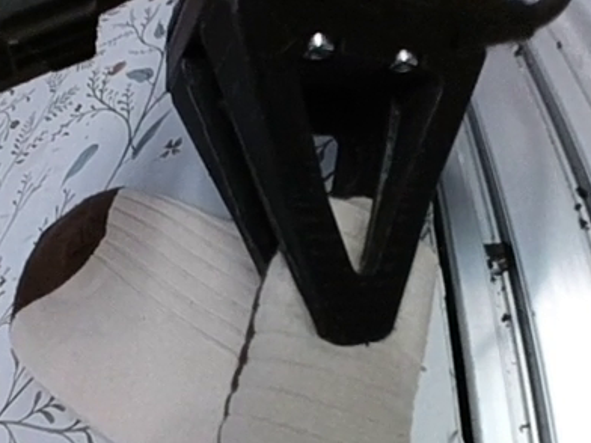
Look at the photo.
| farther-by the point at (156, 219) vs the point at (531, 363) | 2 inches. |
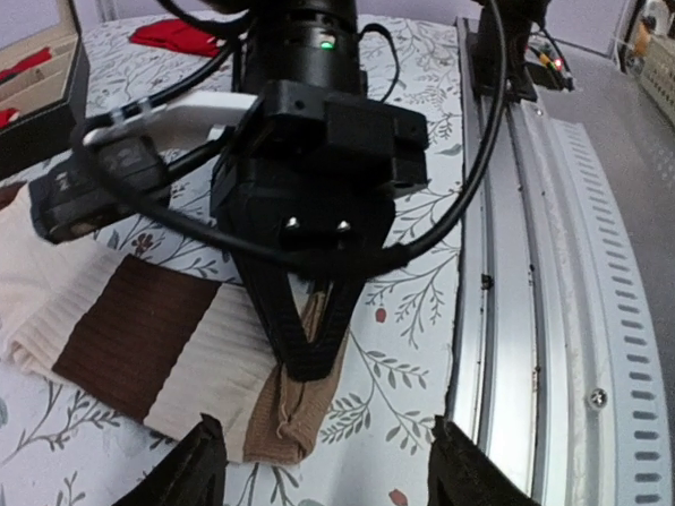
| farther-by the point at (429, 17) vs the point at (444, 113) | 9 inches. |
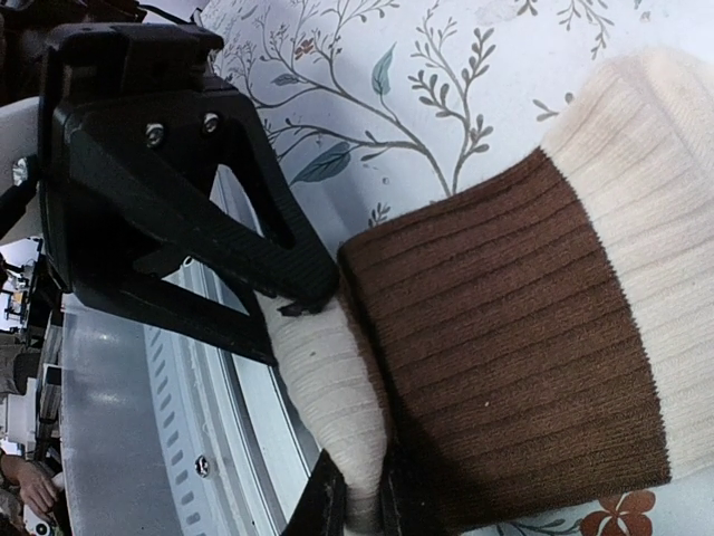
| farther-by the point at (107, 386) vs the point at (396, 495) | 8 inches. |
